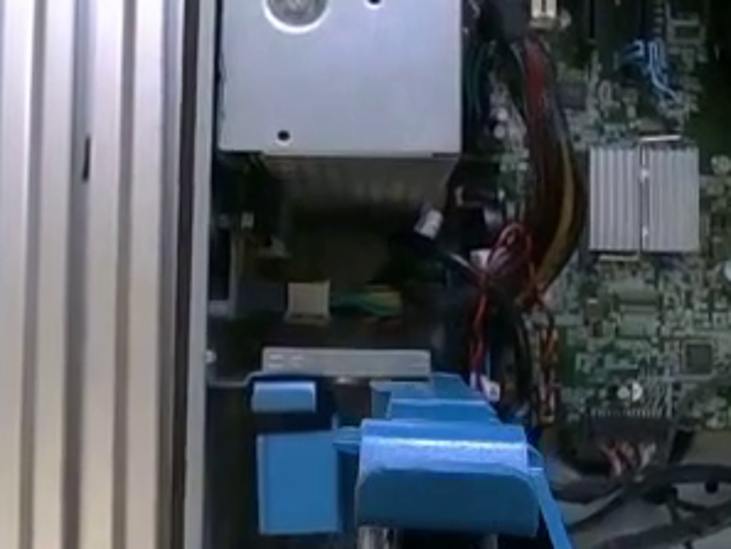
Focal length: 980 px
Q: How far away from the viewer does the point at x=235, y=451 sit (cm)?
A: Maybe 26.3 cm.
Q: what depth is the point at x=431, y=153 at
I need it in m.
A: Depth: 0.251 m.
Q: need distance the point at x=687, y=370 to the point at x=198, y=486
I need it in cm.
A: approx 22.7 cm
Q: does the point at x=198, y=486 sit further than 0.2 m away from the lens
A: yes
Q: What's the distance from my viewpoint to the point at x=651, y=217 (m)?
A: Around 0.389 m.
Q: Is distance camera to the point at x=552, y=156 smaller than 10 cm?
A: no
